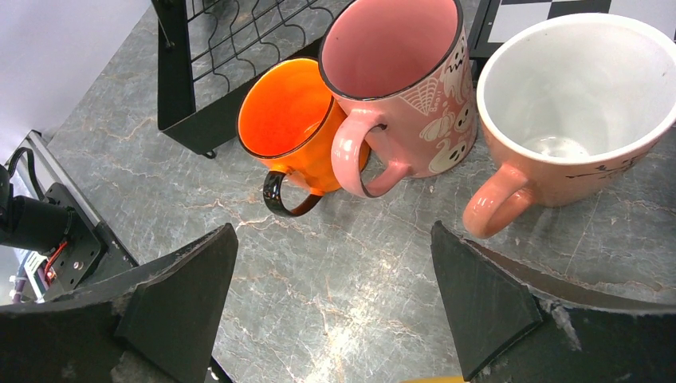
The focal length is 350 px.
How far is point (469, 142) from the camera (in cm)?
25.9
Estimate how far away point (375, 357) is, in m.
0.250
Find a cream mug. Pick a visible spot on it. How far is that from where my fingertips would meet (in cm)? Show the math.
Where the fingertips would meet: pixel (332, 231), depth ≈ 15.0 cm
Cream mug: pixel (575, 88), depth ≈ 20.2 cm
Ahead = object depth - fingertip depth = 20.2 - 15.0 = 5.2 cm
Right of the fingertips ≈ 14.4 cm
Down from the fingertips ≈ -7.9 cm
Distance = sqrt(ahead^2 + right^2 + down^2) = sqrt(5.2^2 + 14.4^2 + (-7.9)^2) = 17.2 cm
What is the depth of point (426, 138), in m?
0.221
